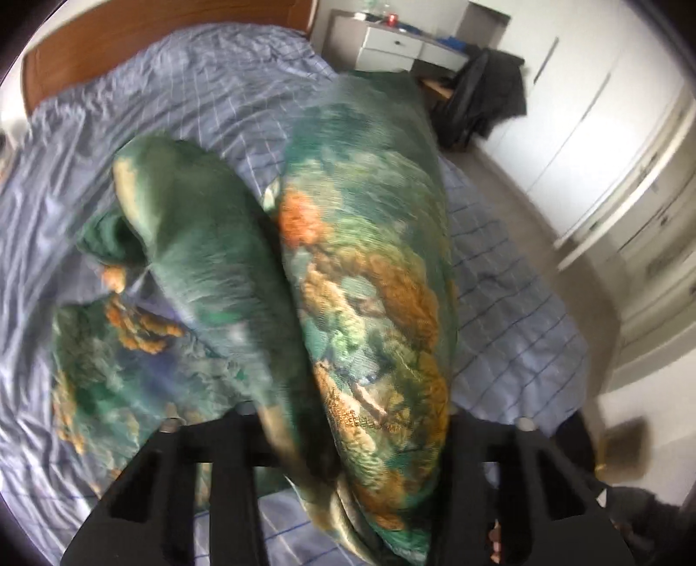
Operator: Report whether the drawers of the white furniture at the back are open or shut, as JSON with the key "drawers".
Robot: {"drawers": "shut"}
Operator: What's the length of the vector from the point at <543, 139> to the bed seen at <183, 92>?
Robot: 2.133 m.
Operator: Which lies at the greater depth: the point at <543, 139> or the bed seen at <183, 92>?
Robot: The point at <543, 139>.
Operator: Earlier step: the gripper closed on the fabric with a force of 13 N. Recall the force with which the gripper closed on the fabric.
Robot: The gripper closed on the fabric with a force of 13 N.
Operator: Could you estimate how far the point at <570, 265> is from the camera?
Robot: 1.477 m.
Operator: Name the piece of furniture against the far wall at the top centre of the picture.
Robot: It is a white desk or dresser with drawers.
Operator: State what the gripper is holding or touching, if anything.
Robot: A green and orange patterned cloth
